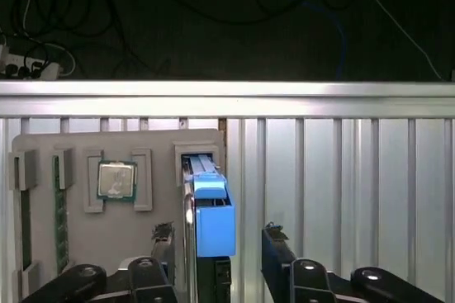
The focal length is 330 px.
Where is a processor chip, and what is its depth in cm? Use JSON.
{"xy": [116, 178], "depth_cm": 30.5}
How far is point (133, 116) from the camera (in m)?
0.33
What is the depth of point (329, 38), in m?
1.16
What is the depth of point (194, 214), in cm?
17.3
